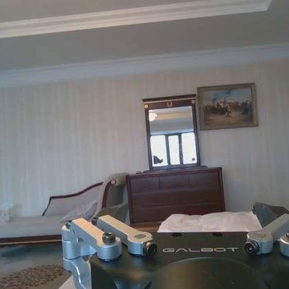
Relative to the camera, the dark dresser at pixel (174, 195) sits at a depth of 3.25 metres.
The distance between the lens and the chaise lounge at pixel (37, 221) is 3.44 metres.
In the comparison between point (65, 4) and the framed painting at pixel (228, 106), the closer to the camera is point (65, 4).
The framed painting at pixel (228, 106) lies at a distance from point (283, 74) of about 0.88 metres.
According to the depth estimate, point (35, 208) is 3.98 metres from the camera.
